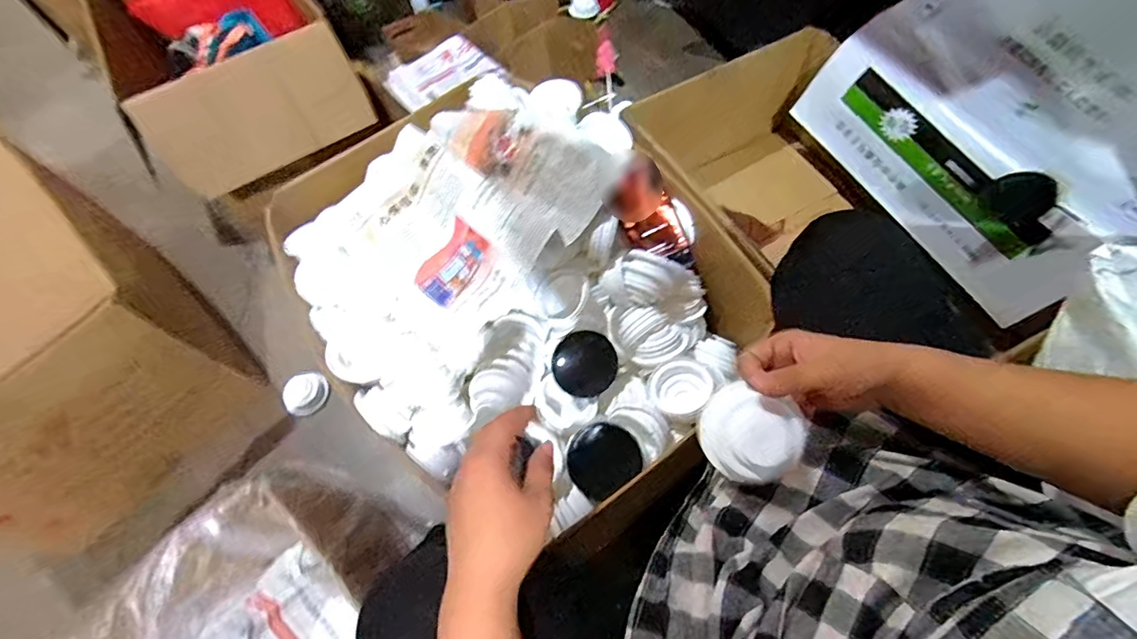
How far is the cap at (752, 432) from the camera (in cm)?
38.8
